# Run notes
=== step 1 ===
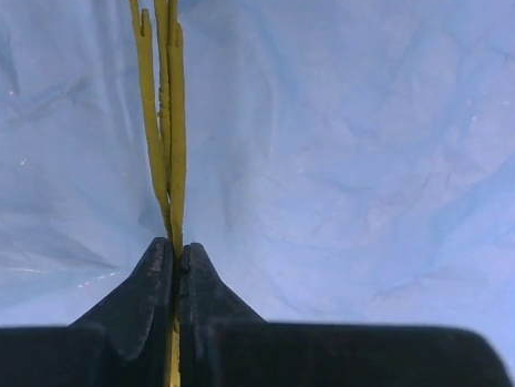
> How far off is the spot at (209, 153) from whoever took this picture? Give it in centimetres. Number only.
15.3
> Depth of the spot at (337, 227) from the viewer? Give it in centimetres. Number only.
17.4
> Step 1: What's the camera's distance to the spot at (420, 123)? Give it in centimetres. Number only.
15.9
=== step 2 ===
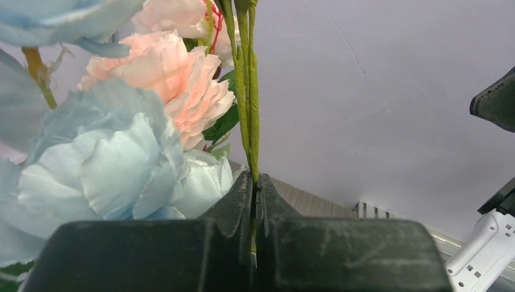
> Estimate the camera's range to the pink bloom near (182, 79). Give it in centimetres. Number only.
11.9
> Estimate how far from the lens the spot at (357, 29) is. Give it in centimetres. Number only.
47.4
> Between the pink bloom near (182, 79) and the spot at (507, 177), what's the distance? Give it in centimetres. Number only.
68.1
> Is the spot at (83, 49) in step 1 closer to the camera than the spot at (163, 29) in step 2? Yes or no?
yes
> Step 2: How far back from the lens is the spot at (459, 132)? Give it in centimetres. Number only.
51.0
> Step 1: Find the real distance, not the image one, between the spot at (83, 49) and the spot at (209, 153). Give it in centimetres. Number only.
5.0
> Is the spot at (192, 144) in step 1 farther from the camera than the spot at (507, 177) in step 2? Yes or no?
no
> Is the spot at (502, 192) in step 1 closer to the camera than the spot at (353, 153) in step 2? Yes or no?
yes
